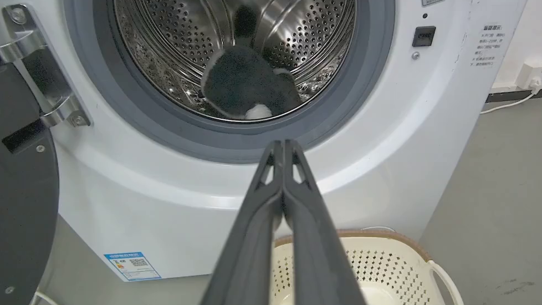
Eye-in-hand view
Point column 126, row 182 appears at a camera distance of 389 mm.
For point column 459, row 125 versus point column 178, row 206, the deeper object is point column 178, row 206.
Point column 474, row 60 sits 277 mm from the camera.
